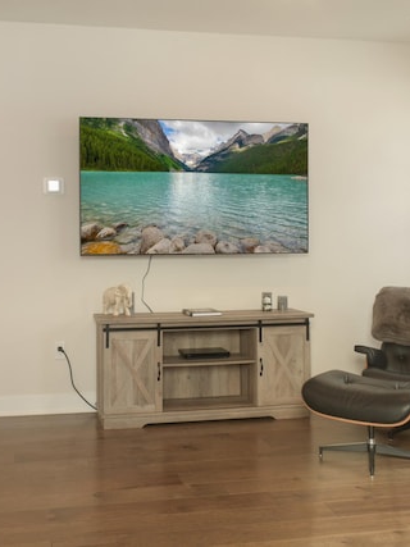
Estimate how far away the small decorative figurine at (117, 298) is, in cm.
414.5
